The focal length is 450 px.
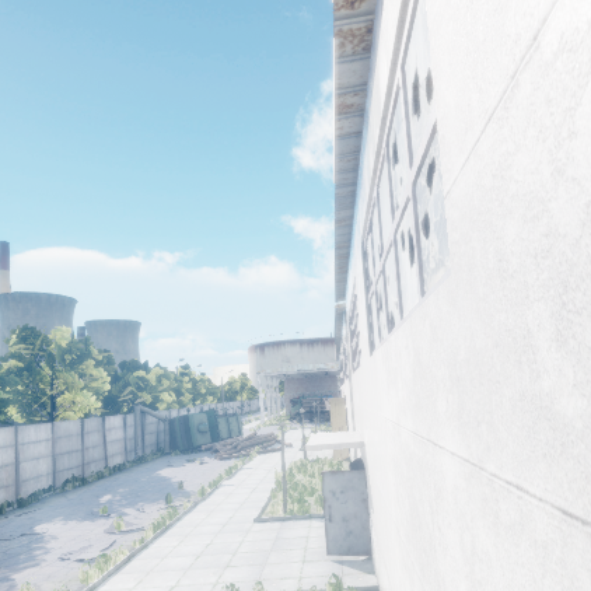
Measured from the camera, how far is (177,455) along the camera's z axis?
3642cm

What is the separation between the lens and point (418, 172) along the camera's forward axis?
3.39 m

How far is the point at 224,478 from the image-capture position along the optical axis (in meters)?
23.3

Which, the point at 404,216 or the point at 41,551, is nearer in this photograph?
the point at 404,216

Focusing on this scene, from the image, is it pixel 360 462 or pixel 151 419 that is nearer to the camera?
pixel 360 462

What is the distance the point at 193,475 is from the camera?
2592 cm

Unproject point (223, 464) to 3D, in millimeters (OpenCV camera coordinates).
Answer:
(-4802, 11599, 29552)

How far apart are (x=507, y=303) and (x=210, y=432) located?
4080cm

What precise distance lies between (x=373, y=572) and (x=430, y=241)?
8206mm

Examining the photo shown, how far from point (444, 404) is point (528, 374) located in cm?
121

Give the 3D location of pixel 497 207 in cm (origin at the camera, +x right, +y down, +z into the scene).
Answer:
(75, -31, 165)

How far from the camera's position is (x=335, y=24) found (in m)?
4.80

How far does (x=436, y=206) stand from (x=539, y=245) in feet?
29.4

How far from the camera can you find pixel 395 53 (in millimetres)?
3837

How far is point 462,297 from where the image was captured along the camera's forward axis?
2.12 m

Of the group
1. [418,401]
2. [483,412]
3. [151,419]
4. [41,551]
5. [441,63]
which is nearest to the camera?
[483,412]

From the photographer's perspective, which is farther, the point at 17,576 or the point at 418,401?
the point at 17,576

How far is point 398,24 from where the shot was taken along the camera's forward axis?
356 centimetres

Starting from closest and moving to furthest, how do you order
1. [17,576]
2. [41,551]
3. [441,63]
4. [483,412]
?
1. [483,412]
2. [441,63]
3. [17,576]
4. [41,551]

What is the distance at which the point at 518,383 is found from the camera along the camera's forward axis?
1487mm

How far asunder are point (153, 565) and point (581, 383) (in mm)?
13568

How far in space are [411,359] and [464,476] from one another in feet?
4.89

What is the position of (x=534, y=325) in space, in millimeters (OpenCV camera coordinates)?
(761, 102, 1365)
